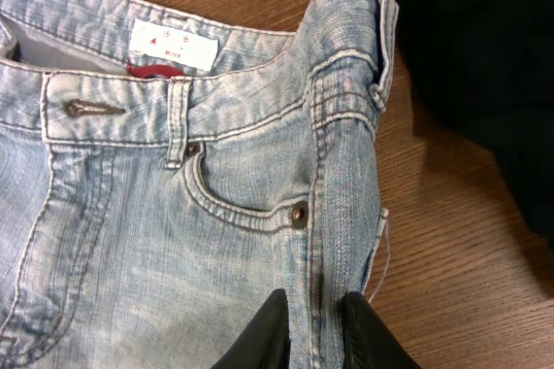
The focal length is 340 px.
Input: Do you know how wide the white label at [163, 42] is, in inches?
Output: Around 0.7in across.
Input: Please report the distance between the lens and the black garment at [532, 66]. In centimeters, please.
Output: 13.8cm.
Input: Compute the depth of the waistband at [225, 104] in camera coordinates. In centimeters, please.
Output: The camera is 18.5cm from the waistband at [225, 104].
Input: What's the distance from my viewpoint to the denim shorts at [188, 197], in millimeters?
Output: Somewhere near 189mm.
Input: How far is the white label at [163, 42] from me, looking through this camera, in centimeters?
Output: Roughly 19.4cm from the viewpoint.
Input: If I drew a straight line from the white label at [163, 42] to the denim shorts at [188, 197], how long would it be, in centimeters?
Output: My estimate is 9.2cm.
